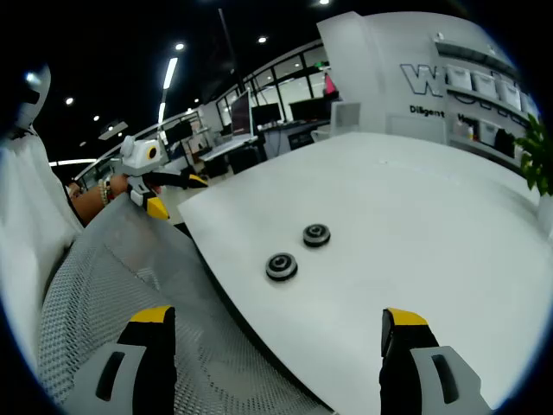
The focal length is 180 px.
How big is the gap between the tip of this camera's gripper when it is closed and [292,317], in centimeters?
7.9

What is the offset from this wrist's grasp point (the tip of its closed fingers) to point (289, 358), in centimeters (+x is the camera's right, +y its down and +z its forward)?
(0.6, 7.7, 2.0)

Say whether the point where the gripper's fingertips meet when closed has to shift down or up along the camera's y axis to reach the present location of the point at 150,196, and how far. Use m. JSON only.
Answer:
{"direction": "up", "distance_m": 0.099}

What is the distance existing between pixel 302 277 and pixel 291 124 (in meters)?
2.23

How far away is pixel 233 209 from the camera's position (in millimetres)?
436

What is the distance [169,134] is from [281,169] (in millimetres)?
3472

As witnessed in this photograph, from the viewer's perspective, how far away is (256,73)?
338.5cm

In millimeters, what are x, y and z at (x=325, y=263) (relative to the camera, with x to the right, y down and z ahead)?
(65, 60, 245)

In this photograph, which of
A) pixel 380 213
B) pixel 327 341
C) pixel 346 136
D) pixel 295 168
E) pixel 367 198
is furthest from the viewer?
pixel 346 136

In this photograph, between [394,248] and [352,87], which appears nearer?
[394,248]

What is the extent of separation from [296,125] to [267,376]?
2341 millimetres

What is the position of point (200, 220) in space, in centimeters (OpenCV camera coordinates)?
(-19.8, 0.1, 42.9)

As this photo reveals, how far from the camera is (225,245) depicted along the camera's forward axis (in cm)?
32.4

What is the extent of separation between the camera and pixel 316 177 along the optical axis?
1.639 ft

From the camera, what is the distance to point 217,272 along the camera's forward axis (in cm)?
26.9

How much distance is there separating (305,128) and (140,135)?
16.598ft

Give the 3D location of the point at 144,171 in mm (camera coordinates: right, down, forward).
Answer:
(-251, -91, 266)

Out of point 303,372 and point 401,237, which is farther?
point 401,237

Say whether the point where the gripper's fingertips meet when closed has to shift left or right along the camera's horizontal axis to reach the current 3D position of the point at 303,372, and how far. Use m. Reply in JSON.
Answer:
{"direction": "right", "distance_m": 0.020}

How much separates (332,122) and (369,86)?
104.4 centimetres

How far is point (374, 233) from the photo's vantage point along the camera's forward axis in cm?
27.0

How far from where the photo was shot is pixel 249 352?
0.558 feet

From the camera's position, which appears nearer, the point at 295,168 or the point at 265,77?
the point at 295,168

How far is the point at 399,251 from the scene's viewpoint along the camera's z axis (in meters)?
0.23

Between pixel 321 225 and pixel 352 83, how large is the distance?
2548 millimetres

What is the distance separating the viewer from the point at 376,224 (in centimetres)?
28.6

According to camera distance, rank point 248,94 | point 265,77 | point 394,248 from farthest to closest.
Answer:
point 265,77 > point 248,94 > point 394,248
